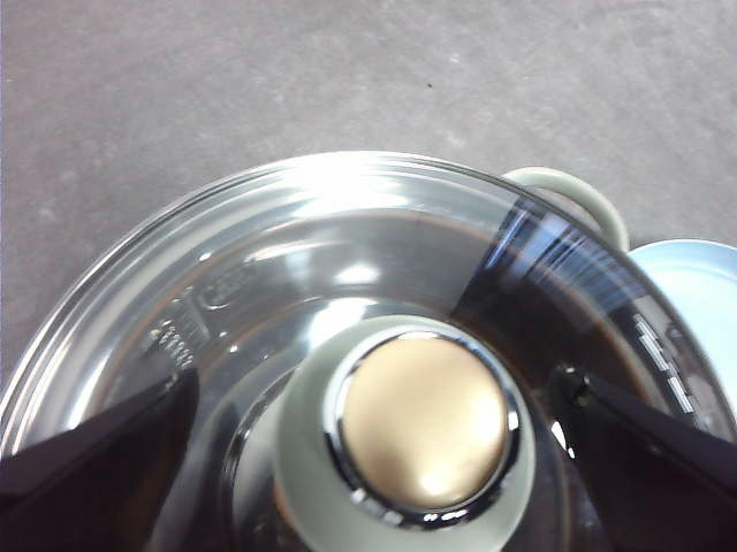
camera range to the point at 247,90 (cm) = 41.3
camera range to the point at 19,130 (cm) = 39.0
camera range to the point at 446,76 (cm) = 44.3
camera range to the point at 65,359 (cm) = 18.0
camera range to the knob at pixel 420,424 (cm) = 12.4
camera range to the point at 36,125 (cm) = 39.2
